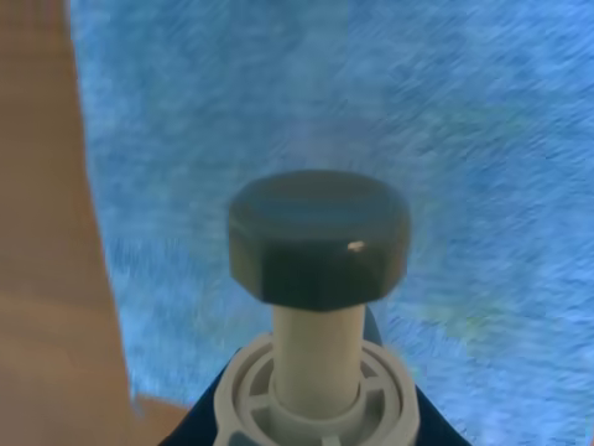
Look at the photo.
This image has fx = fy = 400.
Is there a blue cloth in this image? Return a boolean.
Answer:
true
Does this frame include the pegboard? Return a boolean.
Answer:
false
What's farther from the viewpoint: the spot at pixel (446, 297) or the spot at pixel (269, 369)? Reply in plain English.
Answer:
The spot at pixel (446, 297) is the more distant one.
